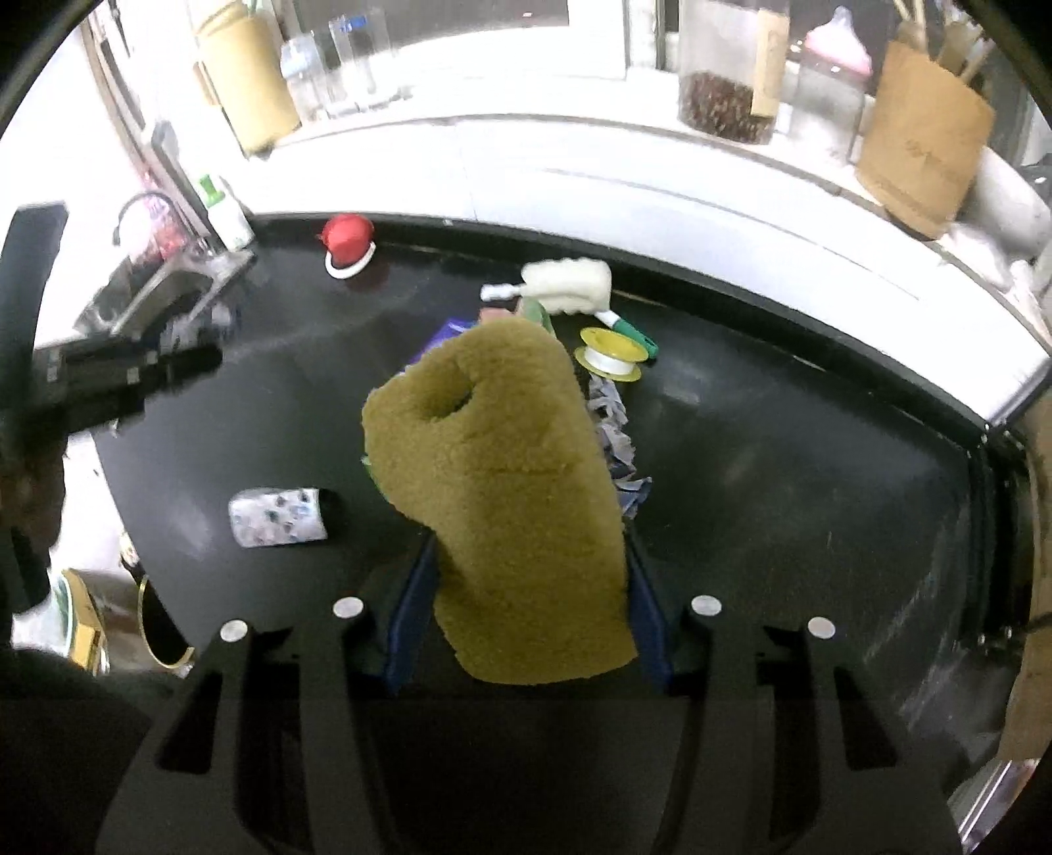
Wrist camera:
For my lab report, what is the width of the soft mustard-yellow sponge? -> 51 mm
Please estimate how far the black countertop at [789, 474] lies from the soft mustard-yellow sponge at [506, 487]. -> 274 mm
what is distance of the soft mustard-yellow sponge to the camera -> 101 mm
